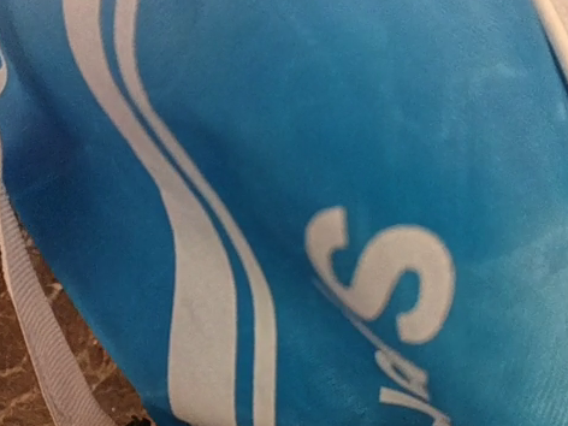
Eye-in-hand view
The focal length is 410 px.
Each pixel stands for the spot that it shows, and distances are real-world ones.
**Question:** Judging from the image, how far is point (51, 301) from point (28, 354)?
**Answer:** About 2.4 centimetres, straight-line.

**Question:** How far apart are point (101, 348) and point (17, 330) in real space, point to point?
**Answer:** About 3.6 centimetres.

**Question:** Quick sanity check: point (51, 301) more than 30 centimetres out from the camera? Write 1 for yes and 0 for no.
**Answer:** 0

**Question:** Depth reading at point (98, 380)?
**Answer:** I'd estimate 11.4 centimetres.

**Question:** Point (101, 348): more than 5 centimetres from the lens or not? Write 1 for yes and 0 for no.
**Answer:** 1

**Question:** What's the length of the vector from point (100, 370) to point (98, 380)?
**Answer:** Close to 0.4 centimetres.

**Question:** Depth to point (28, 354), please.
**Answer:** 11.7 centimetres.

